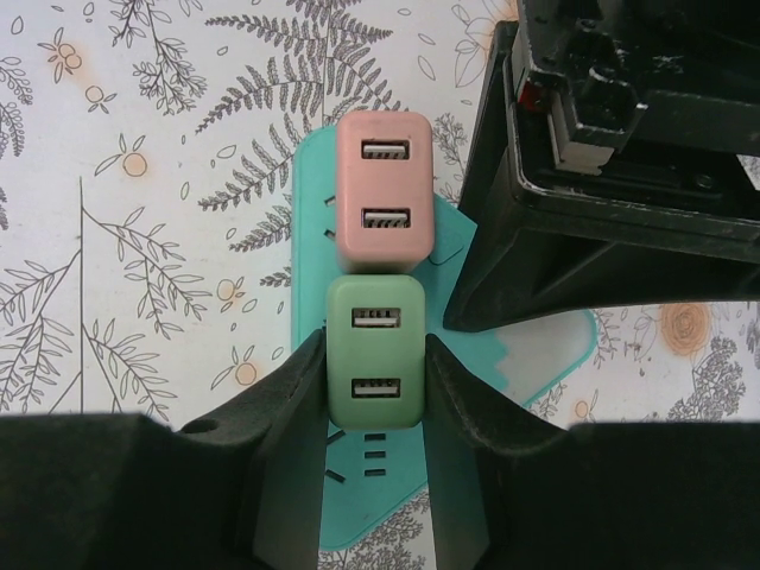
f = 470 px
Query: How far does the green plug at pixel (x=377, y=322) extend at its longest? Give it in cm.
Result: Around 3.9 cm
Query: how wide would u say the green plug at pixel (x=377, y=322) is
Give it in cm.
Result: Around 2.5 cm
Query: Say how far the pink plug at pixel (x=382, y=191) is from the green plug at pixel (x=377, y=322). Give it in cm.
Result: Around 3.4 cm
